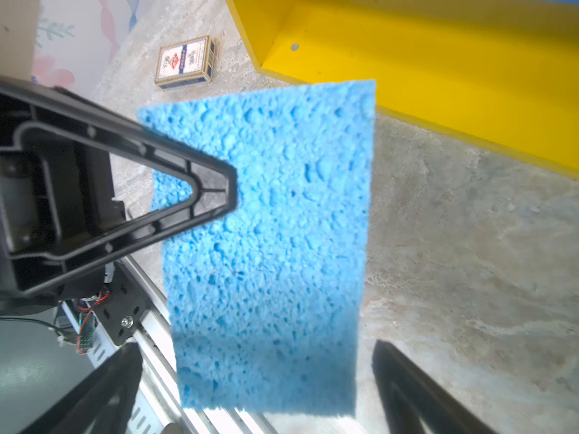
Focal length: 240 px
For this image, determine the depth of the light blue sponge near (266, 244).
a. 0.087 metres b. 0.172 metres c. 0.667 metres d. 0.338 metres
a
please estimate depth for the small card box near (185, 62)
a. 0.801 metres b. 1.235 metres c. 0.519 metres d. 0.337 metres
d
Give the 3D distance separating the small card box near (185, 62) and the light blue sponge near (266, 244).
a. 0.171 metres b. 0.530 metres c. 0.249 metres d. 0.364 metres
d
Distance to the surface at (133, 337) exceeds distance to the surface at (483, 267) by how much?
a. 0.229 metres b. 0.112 metres c. 0.469 metres d. 0.055 metres
d
